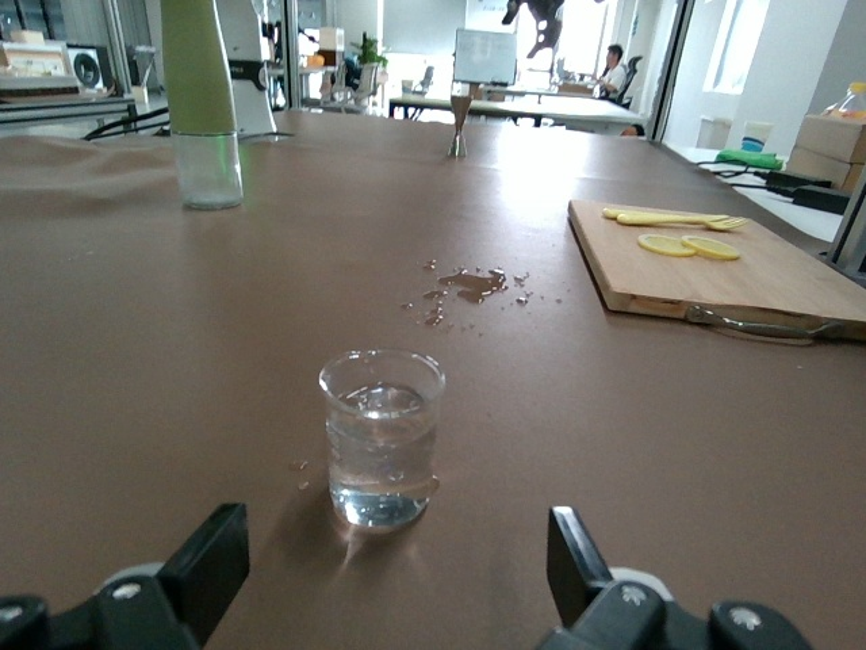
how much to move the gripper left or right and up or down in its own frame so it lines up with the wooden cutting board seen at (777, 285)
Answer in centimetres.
right 31.6 centimetres; up 6.3 centimetres
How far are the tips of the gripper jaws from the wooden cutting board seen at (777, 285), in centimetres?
44.2 centimetres
